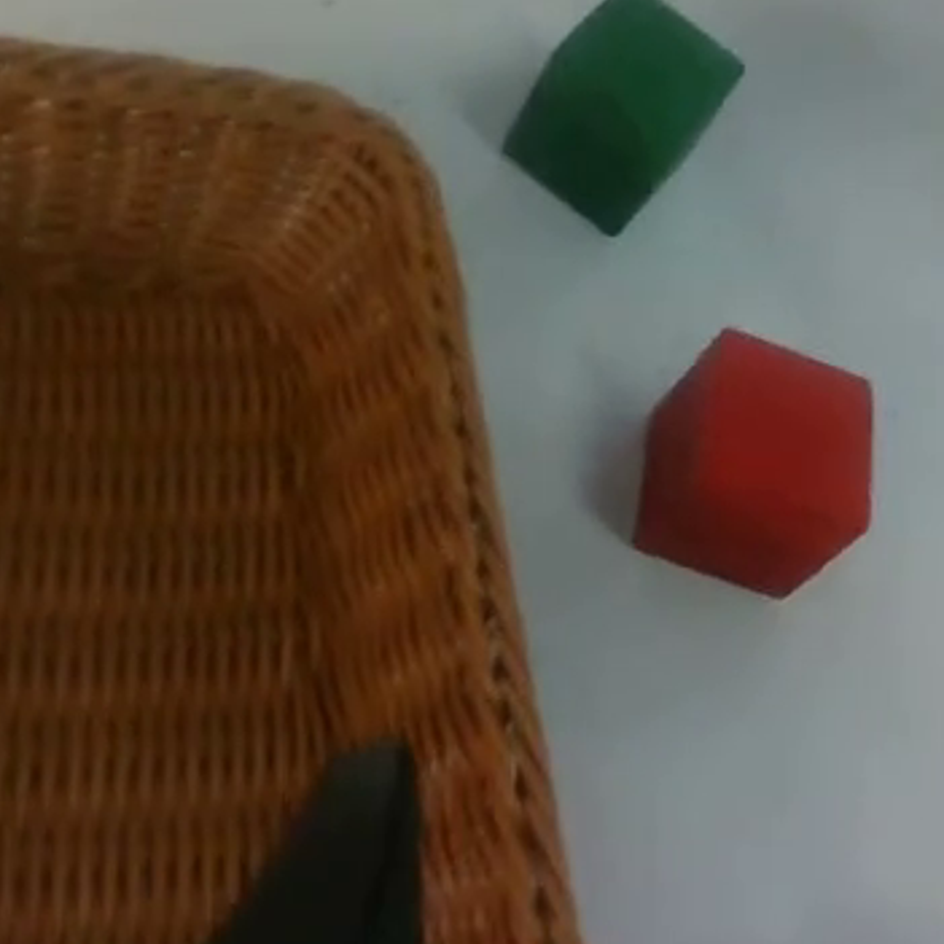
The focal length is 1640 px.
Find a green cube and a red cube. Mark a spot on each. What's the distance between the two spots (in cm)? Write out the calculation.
Green cube: pixel (627, 95), depth ~ 49.8 cm
Red cube: pixel (754, 498), depth ~ 43.9 cm
Offset across the image ~ 12.1 cm
Depth offset = 49.8 - 43.9 = 5.9 cm
Straight-line distance = sqrt(offset across the image**2 + depth offset**2) = sqrt(12.1**2 + 5.9**2) = 13.5 cm
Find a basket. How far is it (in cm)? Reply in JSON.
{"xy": [47, 485], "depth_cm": 40.9}
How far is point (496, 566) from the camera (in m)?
0.378
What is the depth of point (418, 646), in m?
0.386
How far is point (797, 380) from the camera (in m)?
0.459
